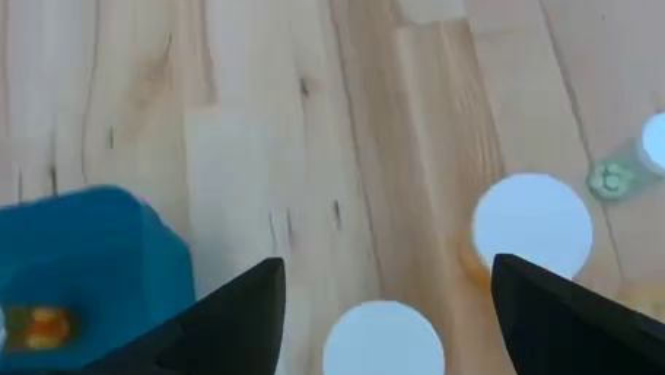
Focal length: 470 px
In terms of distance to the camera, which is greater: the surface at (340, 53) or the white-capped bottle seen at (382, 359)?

The surface at (340, 53) is more distant.

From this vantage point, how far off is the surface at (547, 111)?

26.4 centimeters.

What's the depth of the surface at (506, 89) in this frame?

The camera is 27.0 centimeters from the surface at (506, 89).

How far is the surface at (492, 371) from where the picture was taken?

Approximately 22.9 centimeters.

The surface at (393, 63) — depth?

The camera is 28.2 centimeters from the surface at (393, 63).

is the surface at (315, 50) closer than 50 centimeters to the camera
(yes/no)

yes

